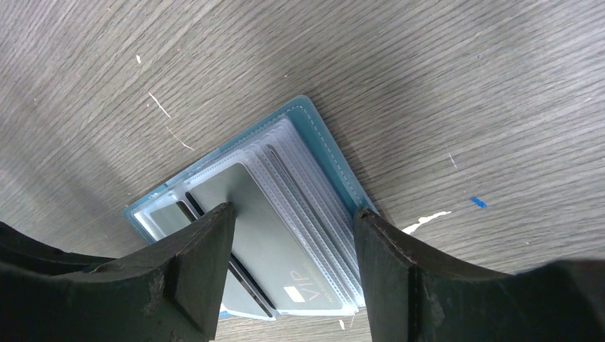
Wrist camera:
Are the camera and the point at <174, 328> more than 180 mm apart? Write 1 for yes and 0 for no.
Answer:
0
how far away is the point at <43, 246> from the point at <174, 328>
Give it in millimeters. No need to be exact. Reply in plain English.
Answer:
As the crow flies, the point at <174, 328> to the point at <43, 246> is 169 mm.
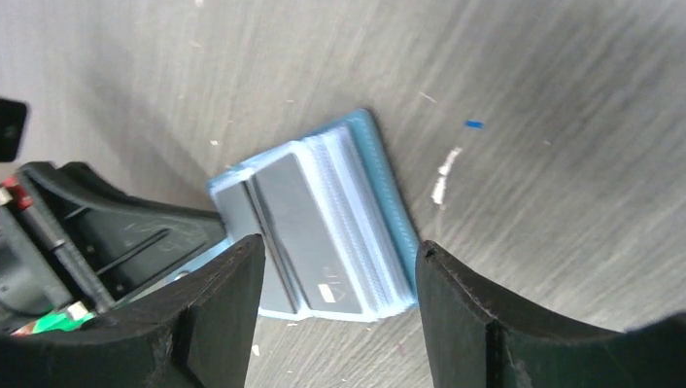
Are the camera and the point at <238, 125> more than 200 mm apart? Write 1 for yes and 0 for no.
Answer:
1
how far away is the point at <131, 243> from the point at <202, 227>
Give it in millimeters. No need to be exact. Reply in plain English.
Answer:
As the crow flies, the point at <202, 227> to the point at <131, 243> is 45 mm.
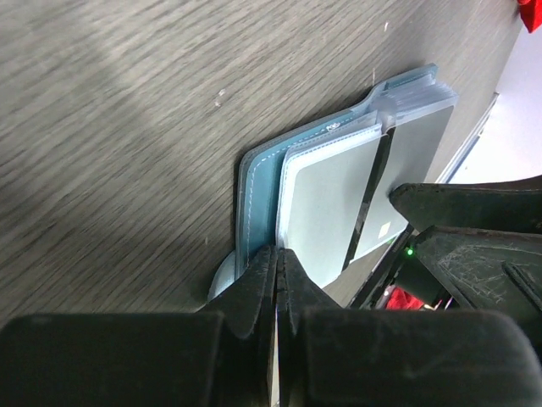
Are the camera and the point at <23, 75> more than 30 mm apart? Write 1 for yes and 0 for no.
Answer:
1
how far away is the point at <421, 80> from the point at <223, 92>
Give it in millimeters. No need to be exact. Reply in plain English.
Answer:
As the crow flies, the point at <223, 92> to the point at <421, 80> is 127 mm.
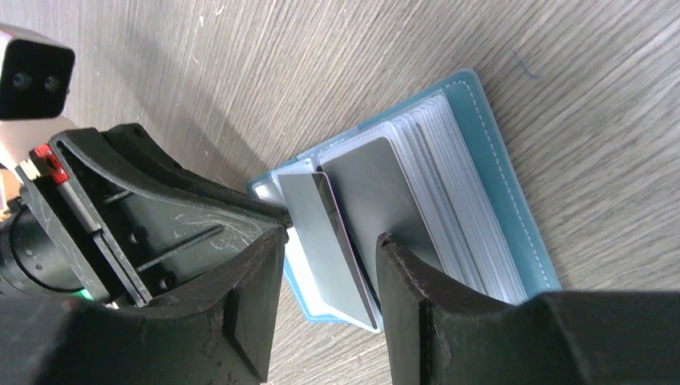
Are the camera and the point at <547, 23> more than 200 mm apart? Write 1 for yes and 0 for no.
Answer:
0
how far away is the point at <597, 105> from the point at <399, 192>
Give it in millimeters. No need to be exact. Reply in plain English.
Answer:
As the crow flies, the point at <399, 192> to the point at <597, 105> is 71 mm.
